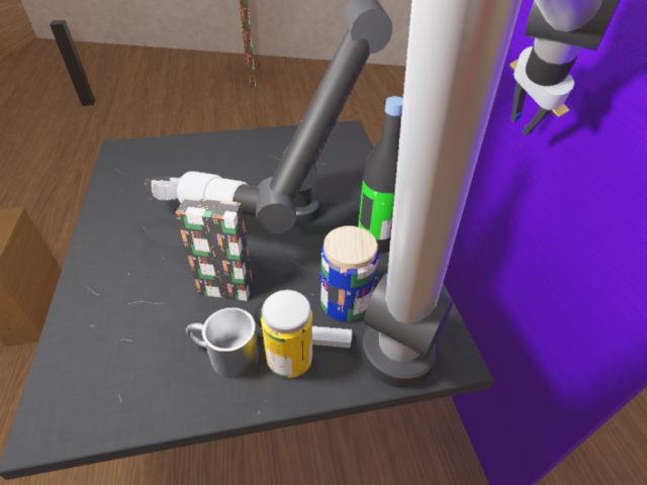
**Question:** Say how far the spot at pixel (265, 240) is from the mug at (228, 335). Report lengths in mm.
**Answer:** 236

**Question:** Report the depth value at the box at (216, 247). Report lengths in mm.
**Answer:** 665

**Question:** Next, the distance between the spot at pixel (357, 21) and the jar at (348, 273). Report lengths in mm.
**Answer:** 376

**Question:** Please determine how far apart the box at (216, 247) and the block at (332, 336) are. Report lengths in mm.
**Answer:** 232

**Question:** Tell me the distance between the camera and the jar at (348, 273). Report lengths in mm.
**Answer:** 637

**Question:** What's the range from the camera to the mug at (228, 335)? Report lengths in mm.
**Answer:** 689

